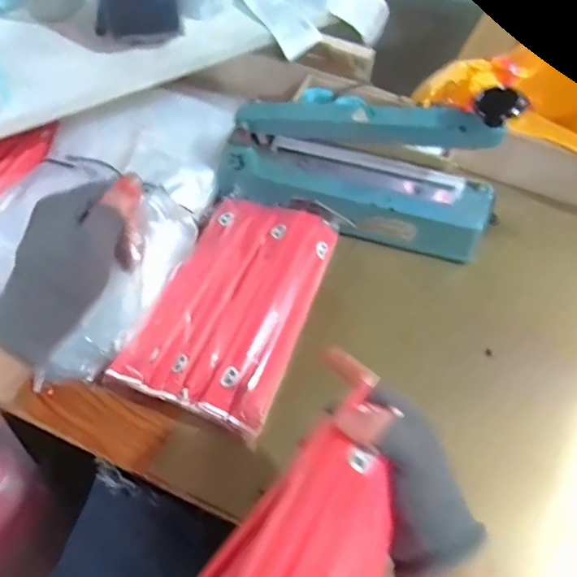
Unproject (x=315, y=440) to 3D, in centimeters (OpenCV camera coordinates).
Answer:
(1.7, 9.7, 32.2)

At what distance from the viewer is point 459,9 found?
1.36 meters

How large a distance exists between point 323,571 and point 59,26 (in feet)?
2.06

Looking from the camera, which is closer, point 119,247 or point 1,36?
point 119,247

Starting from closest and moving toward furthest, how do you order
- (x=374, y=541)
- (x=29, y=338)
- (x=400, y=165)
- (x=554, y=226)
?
(x=374, y=541) → (x=29, y=338) → (x=400, y=165) → (x=554, y=226)

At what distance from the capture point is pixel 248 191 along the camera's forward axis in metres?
0.59

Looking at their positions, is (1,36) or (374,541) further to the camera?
(1,36)

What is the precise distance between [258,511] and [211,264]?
0.29m

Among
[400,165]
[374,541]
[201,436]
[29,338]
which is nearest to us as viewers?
[374,541]

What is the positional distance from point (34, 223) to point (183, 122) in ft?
1.14

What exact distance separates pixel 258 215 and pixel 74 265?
27.0cm

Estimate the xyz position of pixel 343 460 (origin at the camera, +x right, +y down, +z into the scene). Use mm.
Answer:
(34, 106, 311)

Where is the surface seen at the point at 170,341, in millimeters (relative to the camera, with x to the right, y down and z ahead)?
(-116, 52, 496)

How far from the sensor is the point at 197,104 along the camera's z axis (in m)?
0.64

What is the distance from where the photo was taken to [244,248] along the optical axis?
544 mm

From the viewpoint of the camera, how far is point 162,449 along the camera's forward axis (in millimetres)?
488

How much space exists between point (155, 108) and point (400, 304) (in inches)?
15.55

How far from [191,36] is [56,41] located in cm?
15.7

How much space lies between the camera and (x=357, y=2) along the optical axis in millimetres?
632

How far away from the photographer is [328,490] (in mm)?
303

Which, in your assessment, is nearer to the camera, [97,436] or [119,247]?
[119,247]

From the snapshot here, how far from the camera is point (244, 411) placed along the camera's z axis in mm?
470

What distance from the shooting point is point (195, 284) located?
1.727 feet
